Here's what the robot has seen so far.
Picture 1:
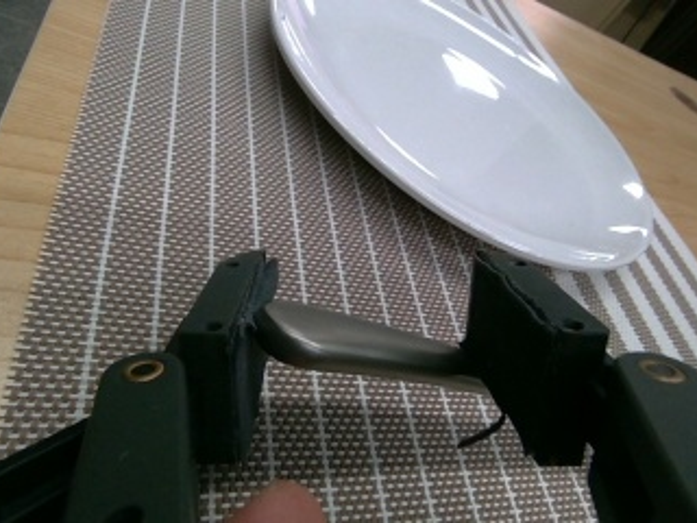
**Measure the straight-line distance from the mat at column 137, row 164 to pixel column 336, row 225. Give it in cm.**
~6.2 centimetres

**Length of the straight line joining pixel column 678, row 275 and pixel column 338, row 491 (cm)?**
Best guess: 22.6 centimetres.

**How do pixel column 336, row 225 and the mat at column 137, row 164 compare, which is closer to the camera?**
Looks like the mat at column 137, row 164.

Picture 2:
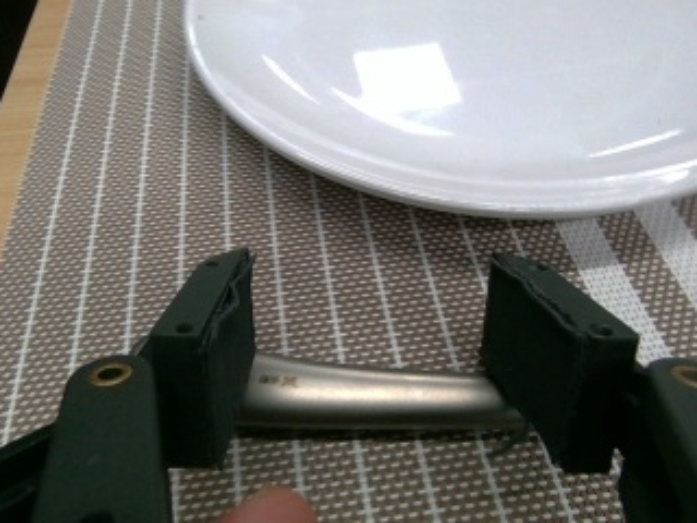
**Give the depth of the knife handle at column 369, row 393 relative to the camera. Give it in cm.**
8.6 centimetres or so.

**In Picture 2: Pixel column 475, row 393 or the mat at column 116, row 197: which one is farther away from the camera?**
I think the mat at column 116, row 197.

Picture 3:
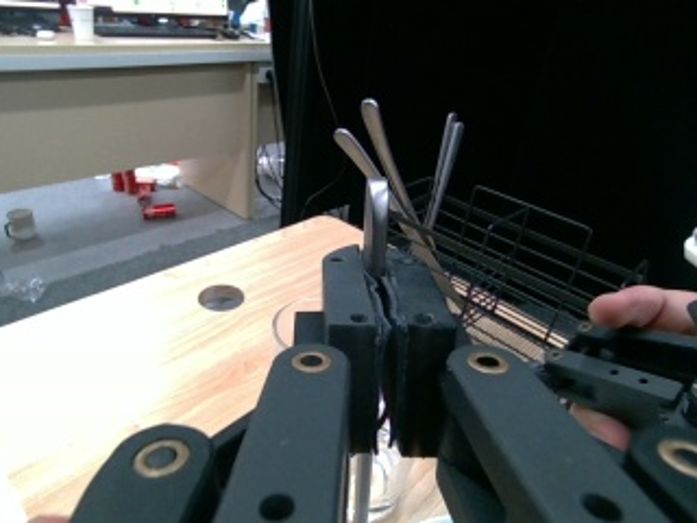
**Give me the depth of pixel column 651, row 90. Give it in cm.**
It's 95.6 centimetres away.

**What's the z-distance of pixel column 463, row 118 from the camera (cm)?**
The depth is 128.8 centimetres.

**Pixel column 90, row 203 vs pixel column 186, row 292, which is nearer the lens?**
It looks like pixel column 186, row 292 is nearer.

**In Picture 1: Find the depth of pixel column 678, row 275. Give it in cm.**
Approximately 24.6 centimetres.

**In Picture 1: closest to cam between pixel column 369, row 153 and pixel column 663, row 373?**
Pixel column 663, row 373 is closer.

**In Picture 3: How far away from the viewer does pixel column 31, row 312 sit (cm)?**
Pixel column 31, row 312 sits about 141.4 centimetres away.

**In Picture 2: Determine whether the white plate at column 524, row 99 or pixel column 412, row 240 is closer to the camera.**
Pixel column 412, row 240 sits closer.

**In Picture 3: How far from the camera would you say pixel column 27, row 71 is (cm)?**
I'd estimate 128.3 centimetres.

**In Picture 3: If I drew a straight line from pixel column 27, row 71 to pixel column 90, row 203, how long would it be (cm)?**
That's roughly 90.0 centimetres.

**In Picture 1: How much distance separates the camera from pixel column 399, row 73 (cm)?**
That's 22.8 centimetres.

